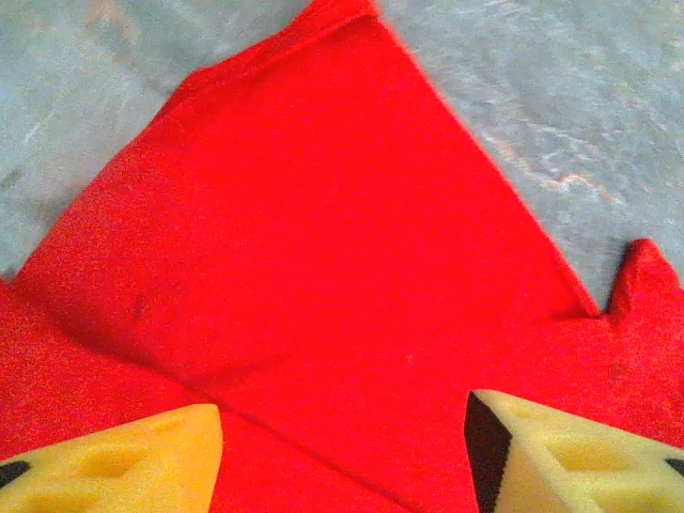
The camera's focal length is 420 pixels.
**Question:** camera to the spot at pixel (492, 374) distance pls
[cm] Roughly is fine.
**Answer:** ~29 cm

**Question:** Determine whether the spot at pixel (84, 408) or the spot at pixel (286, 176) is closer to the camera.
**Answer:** the spot at pixel (84, 408)

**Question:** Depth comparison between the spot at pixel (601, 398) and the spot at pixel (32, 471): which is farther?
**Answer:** the spot at pixel (601, 398)

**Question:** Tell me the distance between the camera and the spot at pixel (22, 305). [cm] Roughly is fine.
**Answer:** ~16 cm

